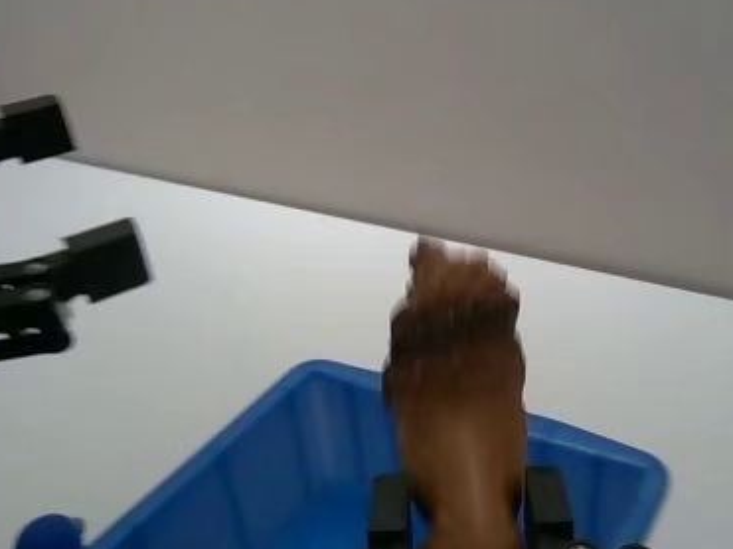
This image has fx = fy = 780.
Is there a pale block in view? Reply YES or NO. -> NO
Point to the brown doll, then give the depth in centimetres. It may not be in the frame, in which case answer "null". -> (461, 397), 16.5cm
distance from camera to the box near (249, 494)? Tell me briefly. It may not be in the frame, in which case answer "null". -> Roughly 35.1cm from the viewpoint.
